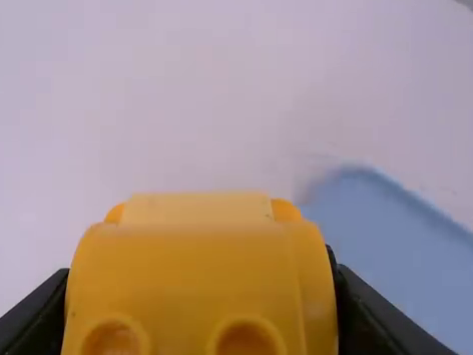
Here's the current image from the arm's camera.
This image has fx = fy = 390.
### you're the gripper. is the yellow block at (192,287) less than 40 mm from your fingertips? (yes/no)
yes

